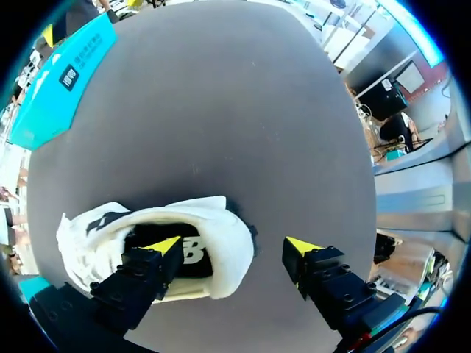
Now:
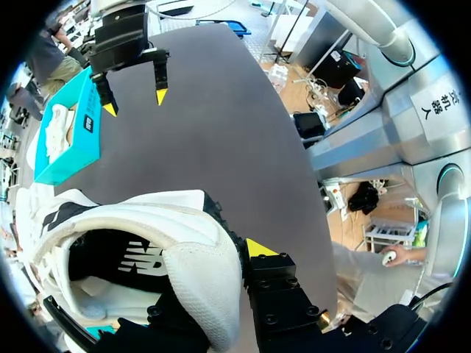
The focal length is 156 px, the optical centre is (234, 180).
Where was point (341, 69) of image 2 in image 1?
[390, 100]
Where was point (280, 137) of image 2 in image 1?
[353, 166]
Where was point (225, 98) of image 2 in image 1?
[281, 77]
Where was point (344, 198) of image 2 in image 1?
hidden
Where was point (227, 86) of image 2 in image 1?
[286, 63]
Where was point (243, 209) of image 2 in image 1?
[268, 285]
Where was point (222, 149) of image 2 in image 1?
[261, 163]
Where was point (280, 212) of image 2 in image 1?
hidden
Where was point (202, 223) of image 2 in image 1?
moved
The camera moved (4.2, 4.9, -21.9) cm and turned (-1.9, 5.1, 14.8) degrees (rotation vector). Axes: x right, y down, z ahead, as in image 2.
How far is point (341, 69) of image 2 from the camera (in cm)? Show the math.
Match in image 1: (390, 100)
Lens distortion: too large to triangulate
Estimated depth ≈ 116.6 cm
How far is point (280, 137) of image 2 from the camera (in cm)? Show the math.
Match in image 1: (353, 166)
Lens distortion: too large to triangulate
Estimated depth ≈ 45.8 cm
